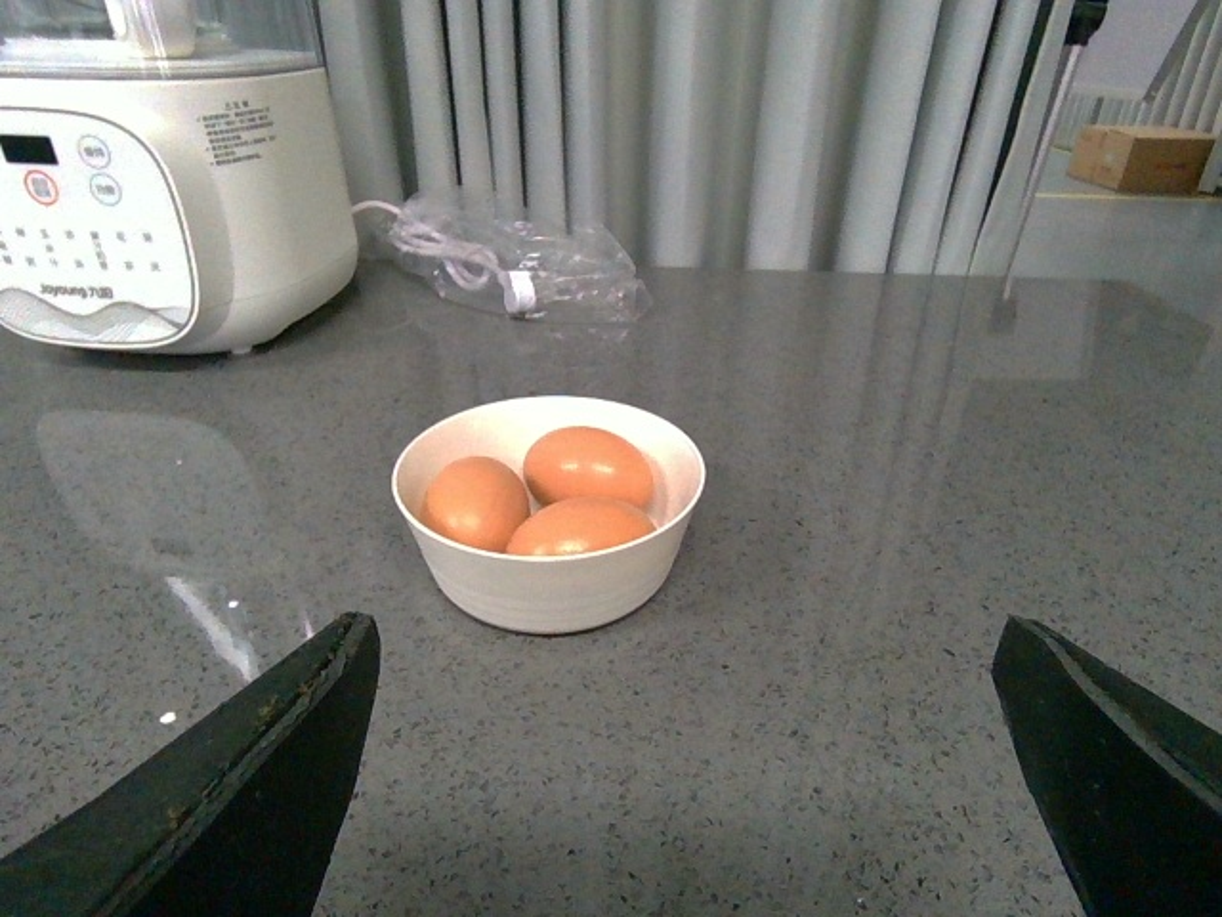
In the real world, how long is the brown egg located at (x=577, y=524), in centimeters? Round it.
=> Best guess, 5 cm.
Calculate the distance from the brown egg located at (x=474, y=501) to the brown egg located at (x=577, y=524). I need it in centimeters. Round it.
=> approx 4 cm
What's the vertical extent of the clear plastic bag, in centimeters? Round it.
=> Its top is 6 cm up.
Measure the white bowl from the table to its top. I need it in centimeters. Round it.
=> Its top is 5 cm up.
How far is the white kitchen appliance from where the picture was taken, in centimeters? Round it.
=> About 41 cm.
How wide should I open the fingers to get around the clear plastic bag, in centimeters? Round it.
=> Probably around 8 cm.
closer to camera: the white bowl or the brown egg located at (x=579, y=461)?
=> The white bowl is closer.
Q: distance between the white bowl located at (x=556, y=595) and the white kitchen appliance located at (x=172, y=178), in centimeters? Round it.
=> Around 33 cm, point to point.
